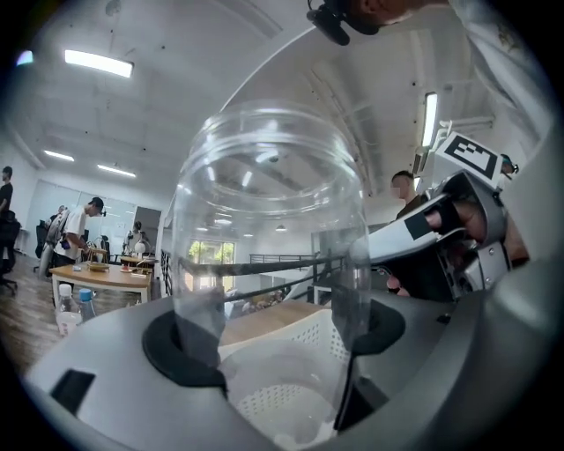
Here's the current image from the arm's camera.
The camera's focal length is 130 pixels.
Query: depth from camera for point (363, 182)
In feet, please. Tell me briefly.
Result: Depth: 13.2 feet.
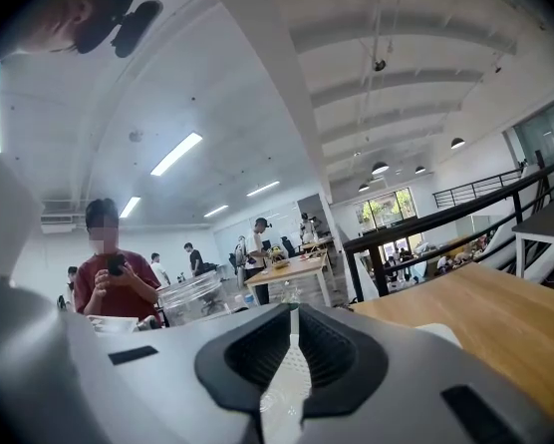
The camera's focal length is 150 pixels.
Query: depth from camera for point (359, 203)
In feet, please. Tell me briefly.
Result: Depth: 18.6 feet.
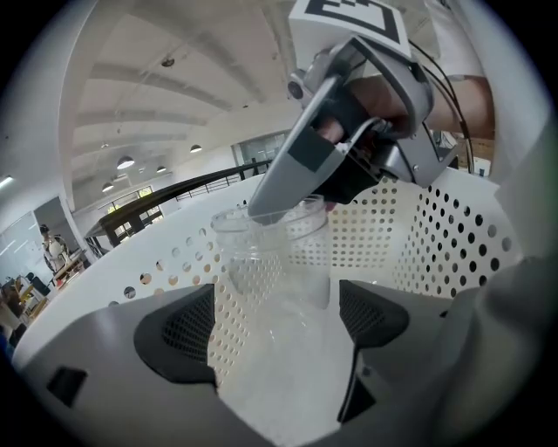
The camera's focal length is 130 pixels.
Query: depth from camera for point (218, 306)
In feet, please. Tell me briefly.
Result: Depth: 0.4 feet.
